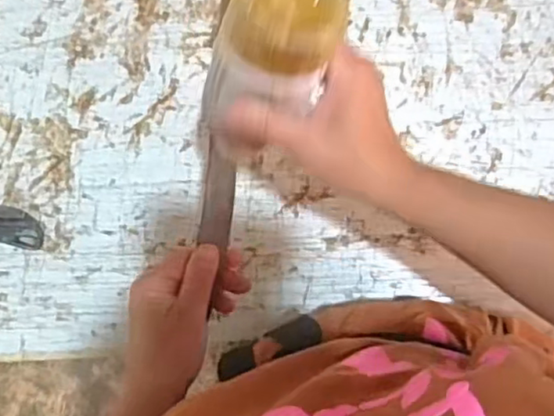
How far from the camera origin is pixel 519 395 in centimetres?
26.0

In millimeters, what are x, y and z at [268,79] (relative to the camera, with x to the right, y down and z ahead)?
(-5, -70, 336)

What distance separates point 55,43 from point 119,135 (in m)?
0.111

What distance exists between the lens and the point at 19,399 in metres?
1.270

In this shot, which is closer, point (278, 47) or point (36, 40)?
point (278, 47)

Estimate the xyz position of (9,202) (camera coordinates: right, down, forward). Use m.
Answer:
(-0.246, -0.006, 0.579)

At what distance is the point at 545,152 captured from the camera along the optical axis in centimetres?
55.5

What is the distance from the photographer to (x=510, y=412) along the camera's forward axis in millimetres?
249

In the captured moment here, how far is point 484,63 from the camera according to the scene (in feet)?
1.854

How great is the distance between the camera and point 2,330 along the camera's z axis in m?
0.571

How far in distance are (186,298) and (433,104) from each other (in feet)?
0.980

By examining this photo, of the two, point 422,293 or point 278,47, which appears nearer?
point 278,47

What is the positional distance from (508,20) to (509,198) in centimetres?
26.9

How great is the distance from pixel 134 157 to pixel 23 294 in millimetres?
159

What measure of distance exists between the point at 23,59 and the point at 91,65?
2.57 inches

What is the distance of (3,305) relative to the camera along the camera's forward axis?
572 mm

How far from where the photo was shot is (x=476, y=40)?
56.8cm

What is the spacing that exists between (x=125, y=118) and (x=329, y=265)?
0.233 metres

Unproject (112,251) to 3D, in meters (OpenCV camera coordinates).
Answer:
(-0.150, 0.039, 0.573)

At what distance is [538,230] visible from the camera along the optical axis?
0.366 m
